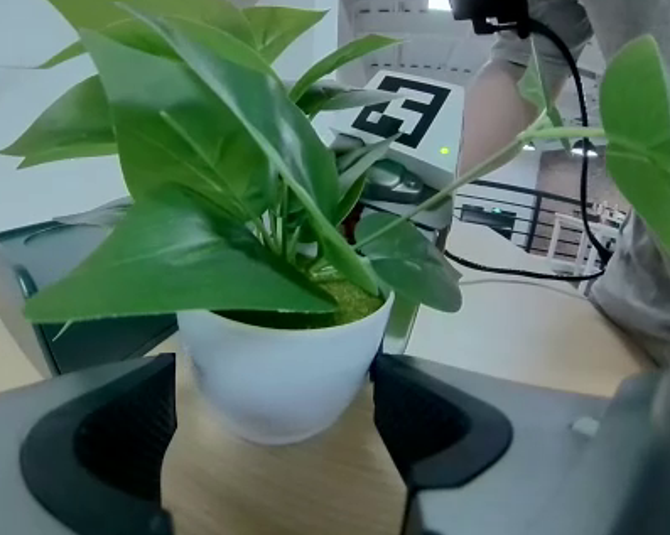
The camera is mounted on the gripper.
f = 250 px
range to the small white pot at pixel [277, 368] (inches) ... 3.5
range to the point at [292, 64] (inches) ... 39.8
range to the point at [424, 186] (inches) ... 6.0
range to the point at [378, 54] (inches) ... 142.9
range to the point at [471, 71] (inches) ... 138.3
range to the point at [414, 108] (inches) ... 5.6
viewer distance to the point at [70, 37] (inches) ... 8.6
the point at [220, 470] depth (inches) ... 3.6
